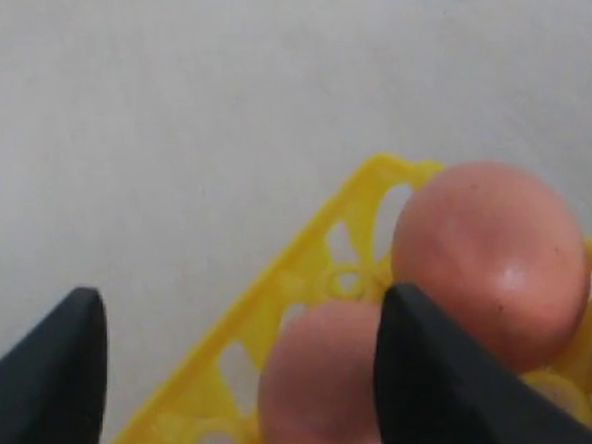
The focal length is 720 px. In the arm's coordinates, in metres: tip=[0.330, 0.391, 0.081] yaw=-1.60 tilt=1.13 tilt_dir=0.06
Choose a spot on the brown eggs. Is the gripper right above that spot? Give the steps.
Brown eggs: pixel (323, 411)
Where the gripper would land: (257, 426)
Offset right in the picture: about 0.012 m
Offset up in the picture: about 0.000 m
Picture right, in the arm's axes = (cos(yaw), sin(yaw)) = (cos(-1.60), sin(-1.60)) = (-0.029, -1.000)
Picture up, in the arm's axes = (-sin(yaw), cos(yaw)) = (1.000, -0.029)
Move = offset right * picture right + offset up * picture up = 0.012 * (-0.029, -1.000) + 0.000 * (1.000, -0.029) = (0.000, -0.012) m
New position = tip + move = (0.330, 0.391) + (0.000, -0.012) = (0.330, 0.379) m
Length of the move = sqrt(0.000^2 + (-0.012)^2) = 0.012 m
Lined up (within 0.02 m)? 0.012 < 0.02, so yes
